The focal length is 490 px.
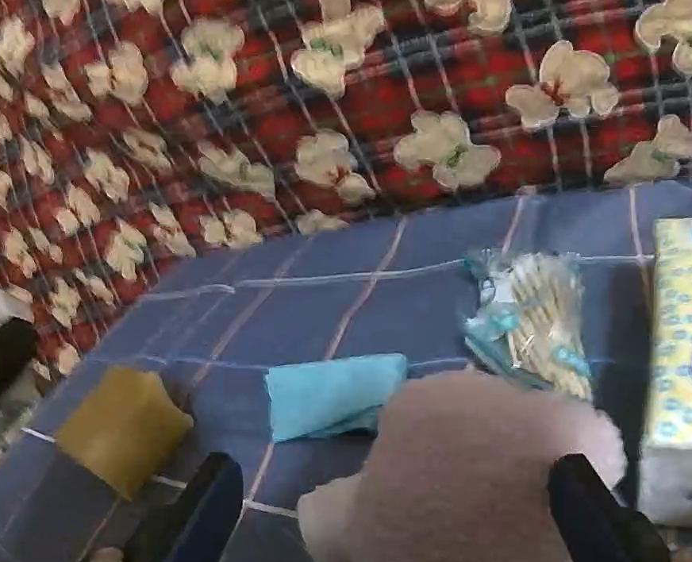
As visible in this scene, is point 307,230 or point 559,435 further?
point 307,230

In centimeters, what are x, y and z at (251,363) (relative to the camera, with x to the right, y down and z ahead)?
(-6.0, 5.1, 30.2)

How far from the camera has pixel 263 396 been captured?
26.9cm

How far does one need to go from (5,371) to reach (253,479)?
12.9 cm

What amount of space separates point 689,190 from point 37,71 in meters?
0.61

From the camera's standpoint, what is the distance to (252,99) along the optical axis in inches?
14.66

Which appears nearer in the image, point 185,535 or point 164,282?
point 185,535

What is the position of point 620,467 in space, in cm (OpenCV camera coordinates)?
(7.6, 5.1, 11.4)

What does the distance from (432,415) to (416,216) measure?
28.9cm

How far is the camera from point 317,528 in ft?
0.49

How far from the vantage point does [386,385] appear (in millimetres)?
224

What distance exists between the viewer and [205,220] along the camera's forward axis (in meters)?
0.51

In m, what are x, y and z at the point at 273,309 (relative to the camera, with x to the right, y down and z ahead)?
(-0.053, 0.021, 0.351)

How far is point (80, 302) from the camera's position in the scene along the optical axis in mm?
671

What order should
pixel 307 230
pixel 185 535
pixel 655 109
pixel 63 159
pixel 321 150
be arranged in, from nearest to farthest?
1. pixel 185 535
2. pixel 655 109
3. pixel 321 150
4. pixel 307 230
5. pixel 63 159

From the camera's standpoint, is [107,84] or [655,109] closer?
[655,109]

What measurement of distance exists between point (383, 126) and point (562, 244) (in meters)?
0.16

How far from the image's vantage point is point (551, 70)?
285mm

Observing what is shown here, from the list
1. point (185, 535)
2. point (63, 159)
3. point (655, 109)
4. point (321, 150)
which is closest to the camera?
point (185, 535)

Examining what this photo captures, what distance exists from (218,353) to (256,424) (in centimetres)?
9.3

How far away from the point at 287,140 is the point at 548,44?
216mm

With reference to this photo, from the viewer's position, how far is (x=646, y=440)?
109mm

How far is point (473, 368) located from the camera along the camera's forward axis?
22.0 cm
